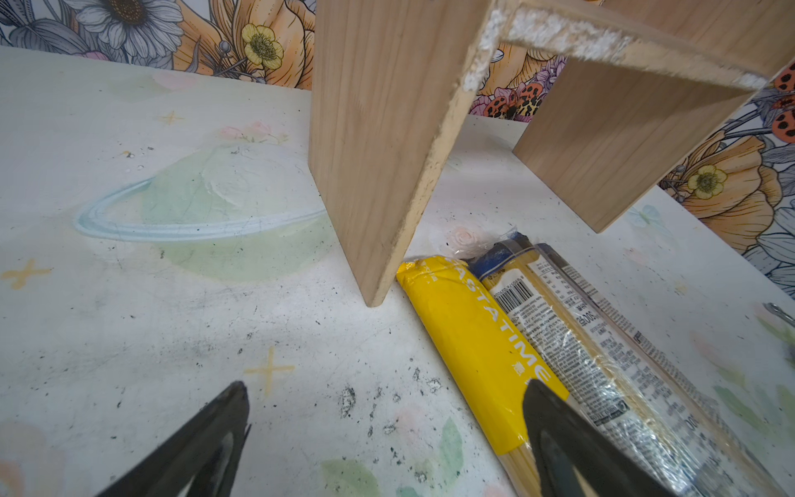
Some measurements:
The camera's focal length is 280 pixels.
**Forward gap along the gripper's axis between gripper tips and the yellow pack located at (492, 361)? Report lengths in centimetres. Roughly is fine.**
9

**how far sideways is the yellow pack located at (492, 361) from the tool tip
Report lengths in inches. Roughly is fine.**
3 to the right

